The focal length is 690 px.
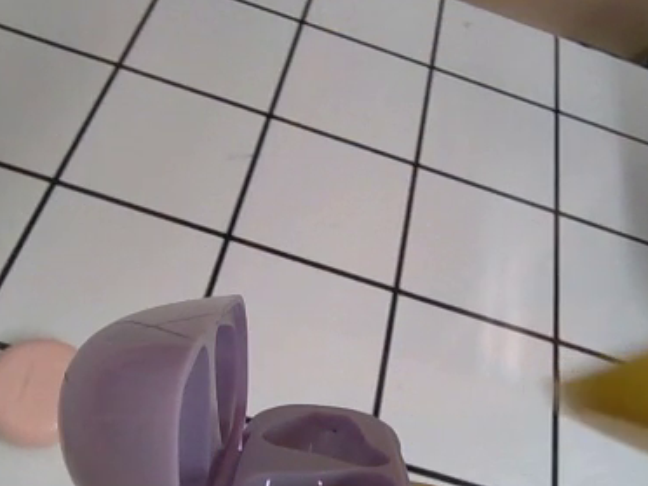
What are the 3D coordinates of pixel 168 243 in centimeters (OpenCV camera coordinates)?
(-8.5, 0.0, 37.3)

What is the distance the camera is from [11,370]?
0.960 feet

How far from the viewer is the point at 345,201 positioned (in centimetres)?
42.3

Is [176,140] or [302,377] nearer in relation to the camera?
[302,377]

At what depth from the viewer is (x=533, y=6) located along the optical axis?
64.3 cm

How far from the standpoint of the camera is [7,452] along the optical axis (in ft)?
0.958

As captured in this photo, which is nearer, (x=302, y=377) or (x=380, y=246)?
(x=302, y=377)

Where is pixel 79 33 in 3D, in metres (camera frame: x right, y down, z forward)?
(-0.157, -0.133, 0.441)

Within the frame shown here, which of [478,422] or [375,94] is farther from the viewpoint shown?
[375,94]

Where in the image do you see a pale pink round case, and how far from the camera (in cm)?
[25,389], 29.0 cm

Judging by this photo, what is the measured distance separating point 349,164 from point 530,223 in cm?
12.4

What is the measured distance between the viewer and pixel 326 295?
1.253 feet

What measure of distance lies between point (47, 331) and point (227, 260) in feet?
0.331

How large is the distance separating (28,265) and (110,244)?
0.140 feet

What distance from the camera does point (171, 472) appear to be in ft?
0.197

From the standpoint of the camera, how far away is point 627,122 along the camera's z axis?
1.772 feet

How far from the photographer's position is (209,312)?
0.080 metres

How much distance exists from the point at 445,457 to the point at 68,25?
1.145 feet
